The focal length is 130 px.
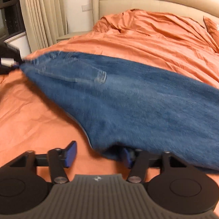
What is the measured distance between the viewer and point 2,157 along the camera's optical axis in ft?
0.454

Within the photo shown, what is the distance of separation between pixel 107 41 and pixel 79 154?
462mm

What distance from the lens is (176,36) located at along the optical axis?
24.85 inches

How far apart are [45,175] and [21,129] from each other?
0.119 meters

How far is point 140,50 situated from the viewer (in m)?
0.402

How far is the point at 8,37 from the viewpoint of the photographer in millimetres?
843

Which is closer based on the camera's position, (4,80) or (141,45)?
(4,80)

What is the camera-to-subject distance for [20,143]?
162 millimetres

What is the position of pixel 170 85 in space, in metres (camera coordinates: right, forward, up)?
(0.134, 0.248, 0.054)

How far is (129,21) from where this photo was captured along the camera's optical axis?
2.501 ft

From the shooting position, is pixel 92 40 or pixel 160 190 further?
pixel 92 40

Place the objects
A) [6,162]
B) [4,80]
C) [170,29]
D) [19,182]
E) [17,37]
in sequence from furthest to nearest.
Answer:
[17,37] > [170,29] > [4,80] > [6,162] > [19,182]

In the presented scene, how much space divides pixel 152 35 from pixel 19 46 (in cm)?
129.5

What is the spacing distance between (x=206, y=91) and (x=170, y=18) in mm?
757

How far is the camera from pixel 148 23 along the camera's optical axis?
0.697 meters

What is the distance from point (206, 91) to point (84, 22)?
162.9 cm

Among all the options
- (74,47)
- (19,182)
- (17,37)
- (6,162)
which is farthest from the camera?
(17,37)

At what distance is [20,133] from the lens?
176 millimetres

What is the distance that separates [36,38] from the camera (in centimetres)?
101.4

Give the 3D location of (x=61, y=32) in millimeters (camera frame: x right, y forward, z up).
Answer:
(-604, 1341, 1018)

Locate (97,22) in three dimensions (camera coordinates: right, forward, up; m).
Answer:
(-0.089, 0.904, 0.753)

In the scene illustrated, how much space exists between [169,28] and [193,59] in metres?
0.453

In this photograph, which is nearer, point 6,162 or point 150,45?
point 6,162
